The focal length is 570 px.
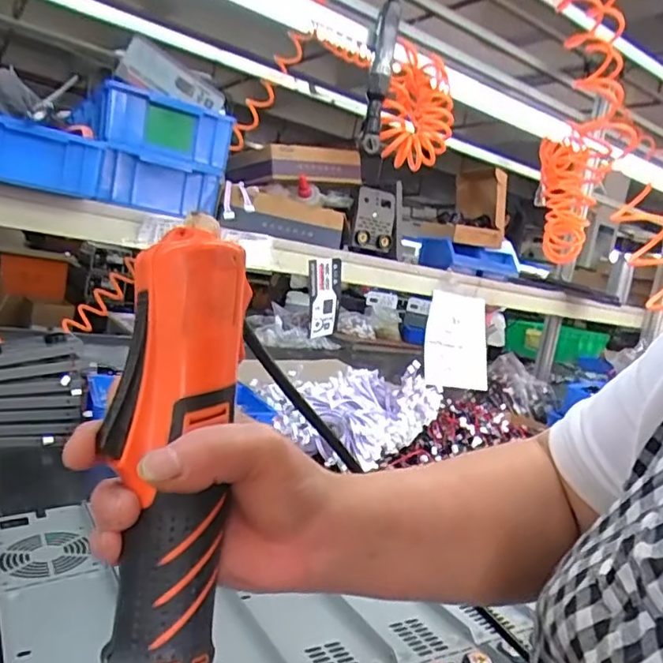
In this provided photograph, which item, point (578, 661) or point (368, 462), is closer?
point (578, 661)

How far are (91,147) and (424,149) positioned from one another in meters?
0.56

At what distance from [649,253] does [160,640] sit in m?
1.84

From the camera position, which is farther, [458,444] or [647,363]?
[458,444]

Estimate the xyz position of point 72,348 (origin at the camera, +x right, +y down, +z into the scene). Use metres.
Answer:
(-0.412, 0.027, 0.912)

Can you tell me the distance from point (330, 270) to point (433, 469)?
82.2cm

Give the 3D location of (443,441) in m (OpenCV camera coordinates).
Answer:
(0.230, 0.225, 1.172)

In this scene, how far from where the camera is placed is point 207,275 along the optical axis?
9.27 inches

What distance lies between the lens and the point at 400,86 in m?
1.07

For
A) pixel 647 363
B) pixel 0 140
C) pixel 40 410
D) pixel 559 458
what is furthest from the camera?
pixel 40 410

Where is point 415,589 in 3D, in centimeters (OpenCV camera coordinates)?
(4.2, 12.9, 28.6)

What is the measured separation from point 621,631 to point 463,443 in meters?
1.03

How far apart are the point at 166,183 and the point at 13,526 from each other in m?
0.53

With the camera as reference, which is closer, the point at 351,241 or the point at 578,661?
the point at 578,661

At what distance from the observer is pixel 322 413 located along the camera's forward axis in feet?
3.36

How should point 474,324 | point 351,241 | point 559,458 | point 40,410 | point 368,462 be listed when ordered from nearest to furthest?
1. point 559,458
2. point 40,410
3. point 368,462
4. point 351,241
5. point 474,324

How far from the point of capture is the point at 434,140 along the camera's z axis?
41.50 inches

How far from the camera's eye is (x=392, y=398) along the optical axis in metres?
1.16

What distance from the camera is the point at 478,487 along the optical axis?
30.6 cm

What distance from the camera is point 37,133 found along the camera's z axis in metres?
0.74

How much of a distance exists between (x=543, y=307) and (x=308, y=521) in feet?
4.72

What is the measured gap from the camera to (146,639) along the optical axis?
213 mm

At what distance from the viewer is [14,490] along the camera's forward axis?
30.50 inches
